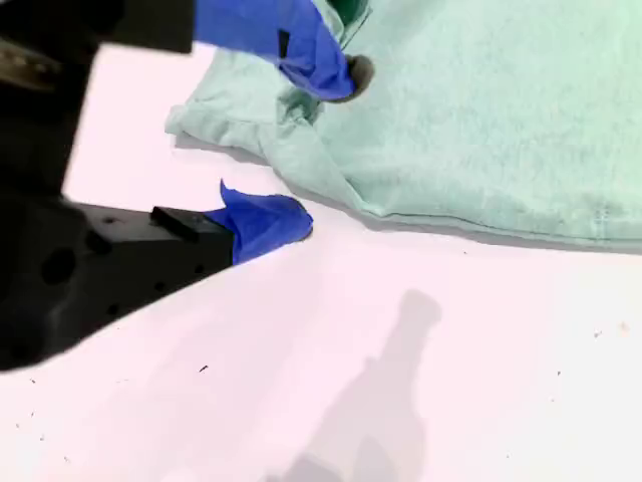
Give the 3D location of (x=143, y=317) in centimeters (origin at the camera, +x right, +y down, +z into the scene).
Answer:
(-10.6, 4.2, 23.1)

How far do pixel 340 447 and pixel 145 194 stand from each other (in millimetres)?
220

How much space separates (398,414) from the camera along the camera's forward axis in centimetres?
13.5

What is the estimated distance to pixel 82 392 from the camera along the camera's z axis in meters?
0.23

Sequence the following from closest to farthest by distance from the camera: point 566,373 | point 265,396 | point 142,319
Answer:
point 566,373
point 265,396
point 142,319

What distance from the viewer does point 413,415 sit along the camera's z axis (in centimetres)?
13.2

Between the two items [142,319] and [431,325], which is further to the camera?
[142,319]

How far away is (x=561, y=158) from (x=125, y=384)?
0.23 metres

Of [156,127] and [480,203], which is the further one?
[156,127]

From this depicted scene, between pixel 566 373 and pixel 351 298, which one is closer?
pixel 566 373

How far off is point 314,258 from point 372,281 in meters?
0.03

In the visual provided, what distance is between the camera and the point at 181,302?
0.722 feet

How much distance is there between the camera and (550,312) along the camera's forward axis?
125mm

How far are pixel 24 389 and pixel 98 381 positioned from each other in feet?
0.26

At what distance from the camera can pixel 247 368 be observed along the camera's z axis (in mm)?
177

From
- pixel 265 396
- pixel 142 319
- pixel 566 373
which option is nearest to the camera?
pixel 566 373

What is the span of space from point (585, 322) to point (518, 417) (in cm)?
3.5

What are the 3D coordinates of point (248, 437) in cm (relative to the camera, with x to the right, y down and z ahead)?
(-3.1, 7.8, 16.1)

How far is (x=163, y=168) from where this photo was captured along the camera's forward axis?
281mm

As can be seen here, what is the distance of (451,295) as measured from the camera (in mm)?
144

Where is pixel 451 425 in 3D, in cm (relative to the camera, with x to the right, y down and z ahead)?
(4.1, 5.7, 12.5)

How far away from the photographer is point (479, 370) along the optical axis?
128 millimetres
